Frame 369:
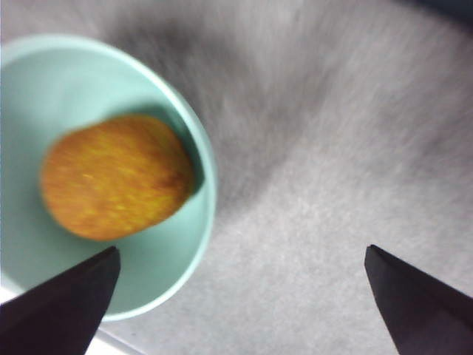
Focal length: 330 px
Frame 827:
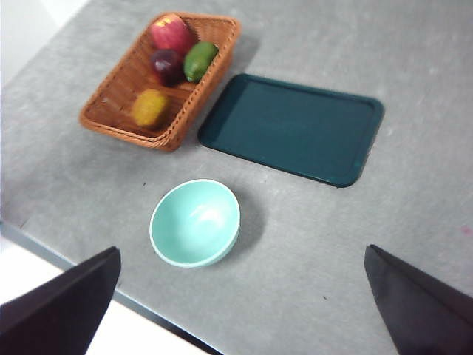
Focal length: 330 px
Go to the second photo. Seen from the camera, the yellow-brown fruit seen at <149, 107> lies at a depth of 535 millimetres.
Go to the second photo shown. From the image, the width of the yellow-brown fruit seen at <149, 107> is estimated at 53 millimetres.
